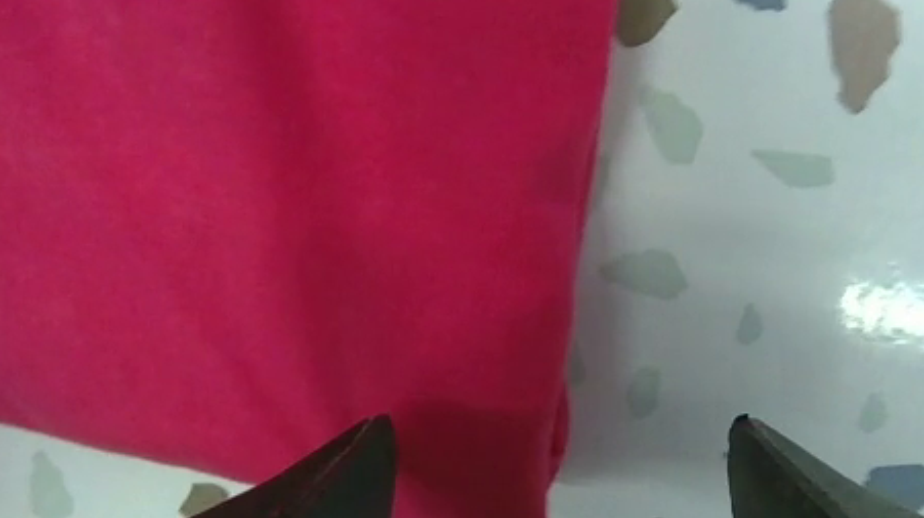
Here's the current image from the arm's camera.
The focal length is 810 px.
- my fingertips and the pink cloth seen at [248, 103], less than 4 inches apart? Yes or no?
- Yes
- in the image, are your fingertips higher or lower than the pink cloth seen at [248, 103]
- Lower
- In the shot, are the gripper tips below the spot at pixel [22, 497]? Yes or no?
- No
